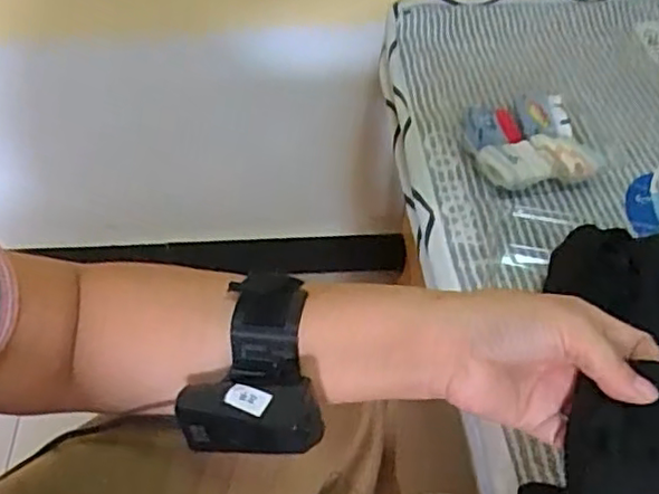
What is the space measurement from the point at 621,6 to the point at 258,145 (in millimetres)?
491

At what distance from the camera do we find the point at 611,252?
1.726 feet

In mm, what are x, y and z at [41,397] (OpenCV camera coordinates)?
(-152, 80, 366)

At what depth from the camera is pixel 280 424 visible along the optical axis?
1.038ft

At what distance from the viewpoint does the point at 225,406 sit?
0.33m

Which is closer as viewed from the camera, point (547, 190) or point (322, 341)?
point (322, 341)

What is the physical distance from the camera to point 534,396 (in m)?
0.36

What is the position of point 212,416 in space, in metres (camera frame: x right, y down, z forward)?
(-0.056, 0.081, 0.331)

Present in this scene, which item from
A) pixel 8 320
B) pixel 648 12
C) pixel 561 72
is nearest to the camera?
pixel 8 320

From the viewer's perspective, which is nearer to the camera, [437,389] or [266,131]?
[437,389]

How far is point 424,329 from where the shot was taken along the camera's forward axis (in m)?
0.34

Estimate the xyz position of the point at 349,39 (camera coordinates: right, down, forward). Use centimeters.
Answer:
(2.4, -25.7, 89.5)

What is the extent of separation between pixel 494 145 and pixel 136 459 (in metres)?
0.42

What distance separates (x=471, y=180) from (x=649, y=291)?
0.643ft

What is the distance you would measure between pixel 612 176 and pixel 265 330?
42.7cm

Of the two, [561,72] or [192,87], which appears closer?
[561,72]

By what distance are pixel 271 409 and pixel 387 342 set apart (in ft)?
0.21

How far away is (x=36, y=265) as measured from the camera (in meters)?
0.37

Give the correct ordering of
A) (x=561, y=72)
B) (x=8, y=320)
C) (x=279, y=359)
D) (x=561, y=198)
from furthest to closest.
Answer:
(x=561, y=72) → (x=561, y=198) → (x=279, y=359) → (x=8, y=320)

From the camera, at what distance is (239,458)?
1.400 ft

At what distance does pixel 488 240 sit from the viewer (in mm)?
597

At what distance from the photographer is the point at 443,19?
85.2 cm

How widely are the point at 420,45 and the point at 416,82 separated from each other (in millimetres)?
71
